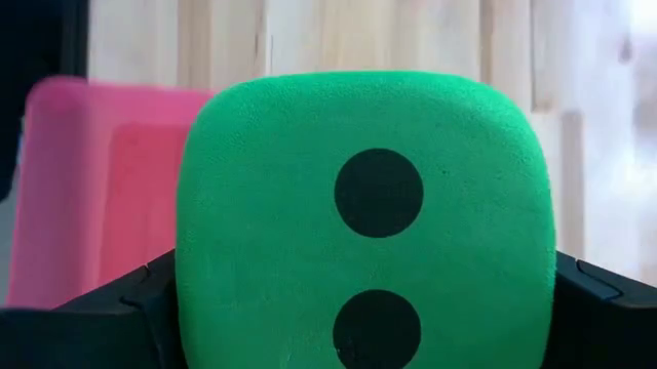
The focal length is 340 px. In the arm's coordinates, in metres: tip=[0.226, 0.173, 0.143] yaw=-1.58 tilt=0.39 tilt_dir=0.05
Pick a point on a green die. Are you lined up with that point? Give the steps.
Green die: at (359, 216)
Spot straight below the gripper: (359, 239)
Error right in the image ≈ -0.004 m
Error up in the image ≈ 0.011 m
Image right, in the arm's axes = (cos(yaw), sin(yaw)) = (cos(-1.58), sin(-1.58)) = (-0.009, -1.000)
Image up, in the arm's axes = (-sin(yaw), cos(yaw)) = (1.000, -0.009)
Move = error right · image right + error up · image up = -0.004 · (-0.009, -1.000) + 0.011 · (1.000, -0.009) = (0.011, 0.004) m
Target = tip + move = (0.226, 0.173) + (0.011, 0.004) = (0.237, 0.177) m
Length of the move = √(0.011² + 0.004²) = 0.012 m
Lined up (within 0.02 m)? 0.012 < 0.02, so yes
